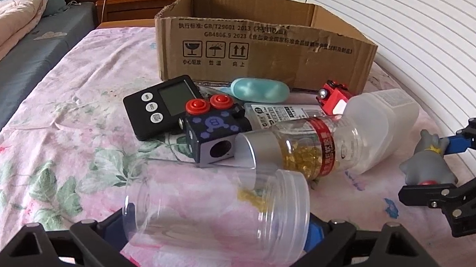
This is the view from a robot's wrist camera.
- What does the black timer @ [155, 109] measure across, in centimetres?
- about 6.8 cm
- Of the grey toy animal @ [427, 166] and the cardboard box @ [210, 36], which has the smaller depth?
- the grey toy animal
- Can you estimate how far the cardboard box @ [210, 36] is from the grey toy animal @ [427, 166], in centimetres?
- about 23.9 cm
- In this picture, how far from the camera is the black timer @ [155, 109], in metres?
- about 0.220 m
